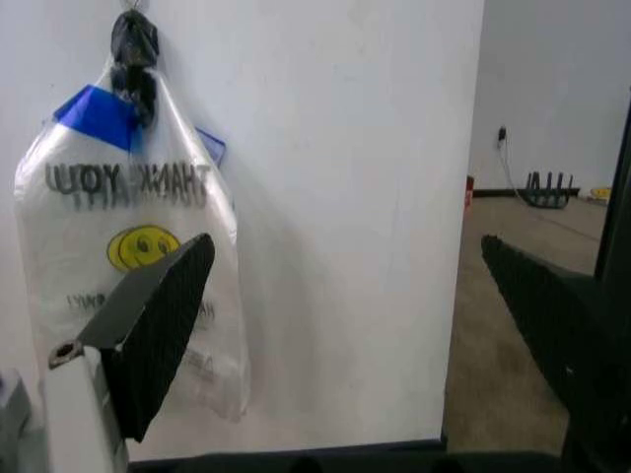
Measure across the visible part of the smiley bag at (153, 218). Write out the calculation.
Real size ≈ 28.9 cm
Opposite edges: (21, 236), (231, 208)
Size in the image = √((231 − 21)² + (236 − 208)²) = 212 px
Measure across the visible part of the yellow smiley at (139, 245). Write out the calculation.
Real size ≈ 10.5 cm
Opposite edges: (107, 255), (175, 236)
Size in the image = √((175 − 107)² + (255 − 236)²) = 71 px
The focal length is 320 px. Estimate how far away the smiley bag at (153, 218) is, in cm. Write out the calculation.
Depth = focal length × real size / size in the image = 320 × 28.9 / 212 = 43.6 cm
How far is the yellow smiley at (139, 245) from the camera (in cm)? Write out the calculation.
Depth = focal length × real size / size in the image = 320 × 10.5 / 71 = 47.3 cm
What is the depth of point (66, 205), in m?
0.441
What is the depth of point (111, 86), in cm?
43.9
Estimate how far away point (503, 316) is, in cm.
115.8
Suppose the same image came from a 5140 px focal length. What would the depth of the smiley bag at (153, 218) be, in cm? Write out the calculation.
Depth = focal length × real size / size in the image = 5140 × 28.9 / 212 = 700.7 cm
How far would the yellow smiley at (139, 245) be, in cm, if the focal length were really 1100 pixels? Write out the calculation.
Depth = focal length × real size / size in the image = 1100 × 10.5 / 71 = 162.7 cm
